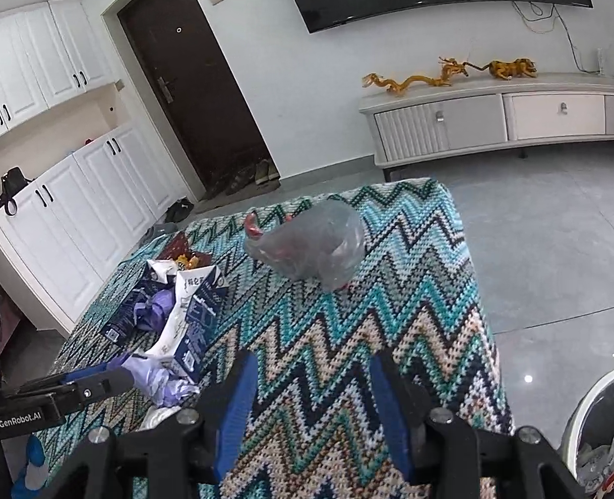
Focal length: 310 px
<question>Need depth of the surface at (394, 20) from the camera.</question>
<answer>113.3 centimetres</answer>
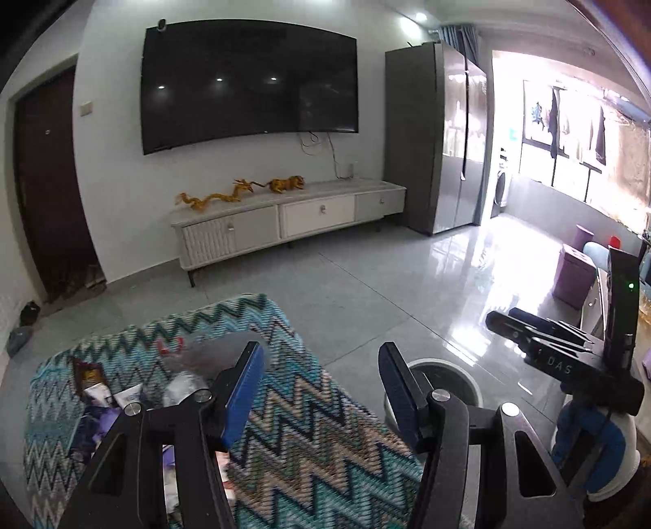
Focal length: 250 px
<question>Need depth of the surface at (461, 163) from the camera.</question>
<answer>178.0 centimetres</answer>
